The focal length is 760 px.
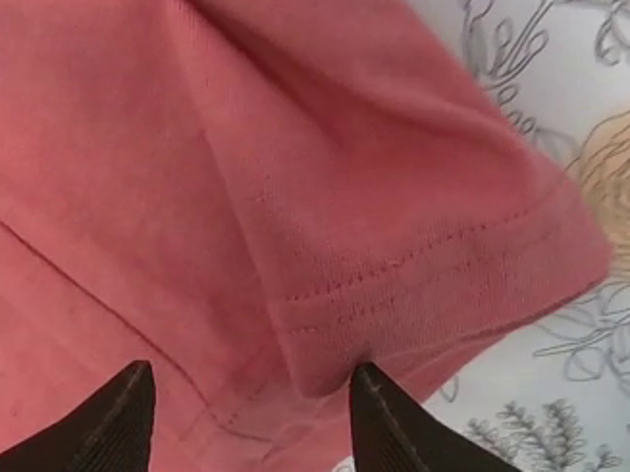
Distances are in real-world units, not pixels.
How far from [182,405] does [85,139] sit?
0.232ft

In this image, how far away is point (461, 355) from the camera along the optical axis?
173 mm

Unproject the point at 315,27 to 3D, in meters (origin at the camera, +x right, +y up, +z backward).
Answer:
(0.000, 0.038, -0.142)

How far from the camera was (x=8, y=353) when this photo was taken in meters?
0.189

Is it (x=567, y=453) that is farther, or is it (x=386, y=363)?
(x=567, y=453)

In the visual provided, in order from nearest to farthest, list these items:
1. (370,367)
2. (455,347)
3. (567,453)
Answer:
(370,367)
(455,347)
(567,453)

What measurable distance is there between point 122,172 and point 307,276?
0.050 m

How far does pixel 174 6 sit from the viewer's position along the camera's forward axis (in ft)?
0.465

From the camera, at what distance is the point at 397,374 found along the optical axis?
16.6 cm

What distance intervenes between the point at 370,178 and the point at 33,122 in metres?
0.074

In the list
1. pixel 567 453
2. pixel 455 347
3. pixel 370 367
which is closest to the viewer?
pixel 370 367

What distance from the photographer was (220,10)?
0.143 meters

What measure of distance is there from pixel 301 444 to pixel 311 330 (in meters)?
0.051

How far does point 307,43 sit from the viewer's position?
143mm

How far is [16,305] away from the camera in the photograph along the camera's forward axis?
182 millimetres

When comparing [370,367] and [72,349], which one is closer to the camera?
[370,367]

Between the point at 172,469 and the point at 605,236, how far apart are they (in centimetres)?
12.2

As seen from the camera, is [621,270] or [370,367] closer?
[370,367]

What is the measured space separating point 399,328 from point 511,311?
23mm

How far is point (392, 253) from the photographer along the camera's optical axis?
0.475ft

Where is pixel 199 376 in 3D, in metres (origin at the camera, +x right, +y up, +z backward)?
(-0.028, -0.035, -0.183)

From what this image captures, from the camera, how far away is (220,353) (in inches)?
7.08

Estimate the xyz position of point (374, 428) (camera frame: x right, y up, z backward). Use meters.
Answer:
(0.009, -0.029, -0.114)
